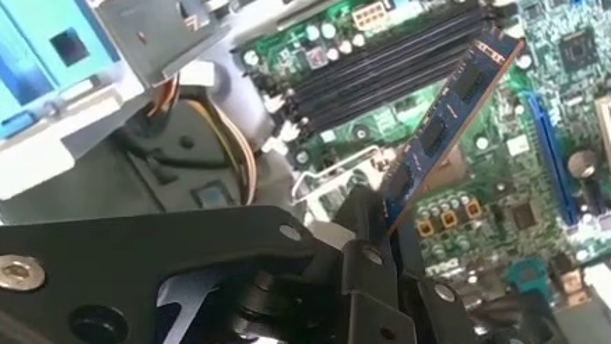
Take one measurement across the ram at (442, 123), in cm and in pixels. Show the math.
Real size ≈ 5.2 cm
Opposite edges: (384, 205), (505, 35)
Apparent size = √((505 − 384)² + (205 − 35)²) = 209 px
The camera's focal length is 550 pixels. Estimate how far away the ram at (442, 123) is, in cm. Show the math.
Depth = focal length × real size ÷ apparent size = 550 × 5.2 ÷ 209 = 13.7 cm
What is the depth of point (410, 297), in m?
0.119
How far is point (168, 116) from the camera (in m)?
0.377
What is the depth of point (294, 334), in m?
0.113
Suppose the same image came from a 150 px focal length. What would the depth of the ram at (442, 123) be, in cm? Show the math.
Depth = focal length × real size ÷ apparent size = 150 × 5.2 ÷ 209 = 3.7 cm
